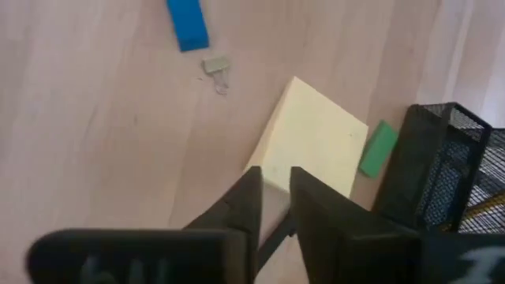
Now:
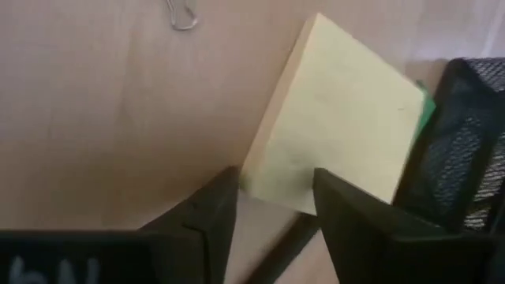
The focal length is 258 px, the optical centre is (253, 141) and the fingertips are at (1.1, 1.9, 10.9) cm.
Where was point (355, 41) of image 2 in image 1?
[317, 93]
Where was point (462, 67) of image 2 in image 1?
[418, 110]
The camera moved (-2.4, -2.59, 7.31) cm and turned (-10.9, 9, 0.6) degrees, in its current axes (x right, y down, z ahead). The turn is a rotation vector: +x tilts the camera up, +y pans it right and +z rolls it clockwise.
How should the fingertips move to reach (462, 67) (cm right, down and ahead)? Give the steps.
Match in image 1: (418, 110)
Lens distortion: small
Without the rotation = (418, 110) rotated by (10.9, -9, -0.6) degrees = (370, 62)
Parallax in x = 370 − 462 = -92 px
Pixels from centre = 370 − 253 = 117 px
Depth = (focal length × move right − pixels from centre × move ahead) ÷ parallax = (258 × (-2.4) − 117 × 7.31) ÷ (-92) = (-619.2 − 855.27) ÷ (-92) = -1474.47 ÷ (-92) = 16.0 cm
Right of the camera ≈ 13.2 cm
Down from the camera ≈ -4.7 cm
Offset = (right, down, depth) − fingertips = (13.2, -4.7, 16.0) − (1.1, 1.9, 10.9) = (12.1, -6.6, 5.1) cm
If I closed now, would that point be between the fingertips? no
